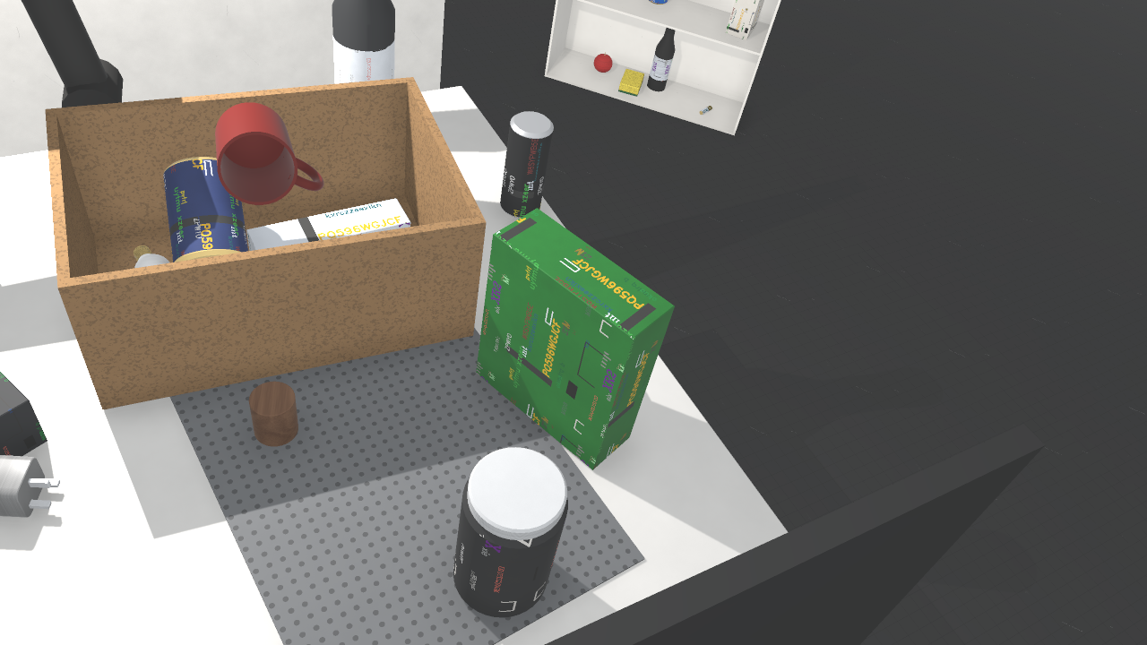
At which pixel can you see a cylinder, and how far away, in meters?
[273, 413], 0.847 meters

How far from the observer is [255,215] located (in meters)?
1.09

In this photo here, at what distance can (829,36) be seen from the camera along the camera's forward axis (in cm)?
336.5

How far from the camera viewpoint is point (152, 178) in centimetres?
100.2

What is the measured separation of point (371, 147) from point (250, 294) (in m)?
0.31

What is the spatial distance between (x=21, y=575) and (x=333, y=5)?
0.71 metres

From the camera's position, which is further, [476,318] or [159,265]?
[476,318]

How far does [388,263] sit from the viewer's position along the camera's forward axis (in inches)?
34.88

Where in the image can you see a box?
[568, 335]

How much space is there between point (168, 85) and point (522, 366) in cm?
71.2

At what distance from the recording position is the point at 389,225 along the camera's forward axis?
1.06 m

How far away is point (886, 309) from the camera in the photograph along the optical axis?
7.783 feet

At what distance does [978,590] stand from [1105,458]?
0.57 meters

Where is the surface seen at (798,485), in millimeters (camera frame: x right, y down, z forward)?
(485, 350, 1941)

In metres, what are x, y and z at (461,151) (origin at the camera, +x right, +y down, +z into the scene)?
(-0.154, -0.236, 1.248)

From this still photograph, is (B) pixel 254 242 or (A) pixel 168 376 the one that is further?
(B) pixel 254 242

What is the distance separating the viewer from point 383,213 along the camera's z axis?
3.512ft

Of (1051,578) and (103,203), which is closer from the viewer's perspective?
(103,203)

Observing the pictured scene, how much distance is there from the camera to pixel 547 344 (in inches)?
34.02
